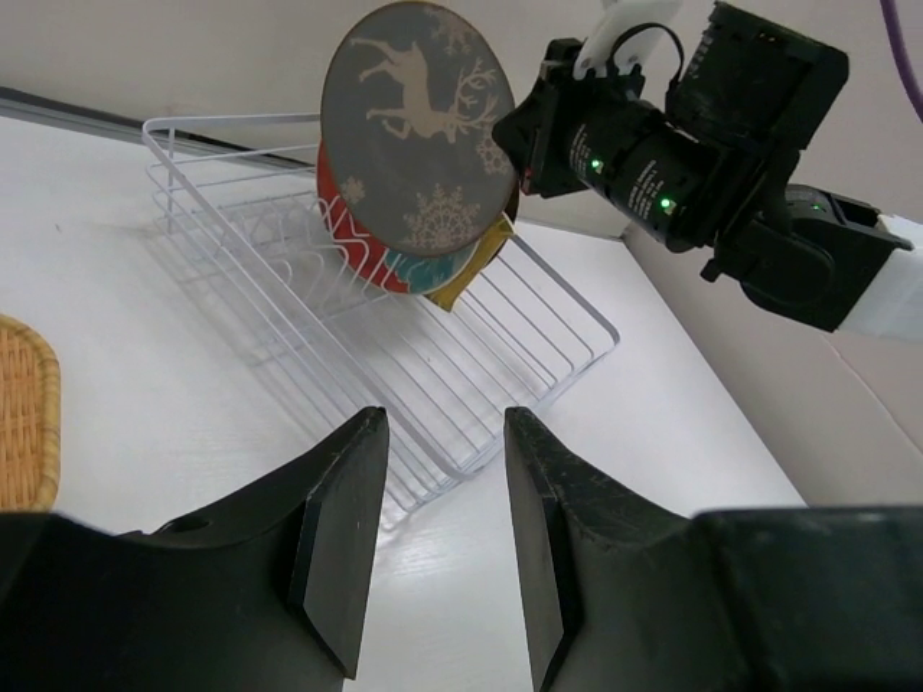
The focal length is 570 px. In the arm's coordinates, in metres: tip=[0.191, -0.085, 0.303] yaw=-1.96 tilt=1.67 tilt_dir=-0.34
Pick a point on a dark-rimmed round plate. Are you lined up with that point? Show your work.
Dark-rimmed round plate: at (418, 92)
Where the gripper would land if lowered straight down: below the image
Offset right in the image ≈ -0.001 m
Offset up in the image ≈ 0.404 m
Image right, in the arm's axes = (cos(yaw), sin(yaw)) = (cos(-1.96), sin(-1.96)) = (-0.379, -0.925)
Image up, in the arm's axes = (-sin(yaw), cos(yaw)) = (0.925, -0.379)
Move = offset right × image right + offset up × image up = -0.001 × (-0.379, -0.925) + 0.404 × (0.925, -0.379) = (0.374, -0.152) m
Goal = tip + move = (0.191, -0.085) + (0.374, -0.152) = (0.565, -0.237) m
Length of the move = √(0.374² + (-0.152)²) = 0.404 m
Lined up (within 0.02 m)? 0.404 ≥ 0.02, so no
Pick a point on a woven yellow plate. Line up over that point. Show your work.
Woven yellow plate: at (31, 375)
Where the gripper would land if lowered straight down: below the image
Offset right in the image ≈ -0.186 m
Offset up in the image ≈ 0.167 m
Image right, in the arm's axes = (cos(yaw), sin(yaw)) = (cos(-1.96), sin(-1.96)) = (-0.379, -0.925)
Image up, in the arm's axes = (-sin(yaw), cos(yaw)) = (0.925, -0.379)
Move = offset right × image right + offset up × image up = -0.186 × (-0.379, -0.925) + 0.167 × (0.925, -0.379) = (0.225, 0.109) m
Goal = tip + move = (0.191, -0.085) + (0.225, 0.109) = (0.416, 0.024) m
Length of the move = √(0.225² + 0.109²) = 0.250 m
Lined up to begin with (within 0.02 m)? 0.250 ≥ 0.02, so no
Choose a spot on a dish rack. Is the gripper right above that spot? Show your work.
Dish rack: at (443, 374)
Where the gripper would land if lowered straight down: below the image
Offset right in the image ≈ 0.129 m
Offset up in the image ≈ 0.315 m
Image right, in the arm's axes = (cos(yaw), sin(yaw)) = (cos(-1.96), sin(-1.96)) = (-0.379, -0.925)
Image up, in the arm's axes = (-sin(yaw), cos(yaw)) = (0.925, -0.379)
Move = offset right × image right + offset up × image up = 0.129 × (-0.379, -0.925) + 0.315 × (0.925, -0.379) = (0.242, -0.239) m
Goal = tip + move = (0.191, -0.085) + (0.242, -0.239) = (0.433, -0.324) m
Length of the move = √(0.242² + (-0.239)²) = 0.340 m
Lined up (within 0.02 m)? 0.340 ≥ 0.02, so no
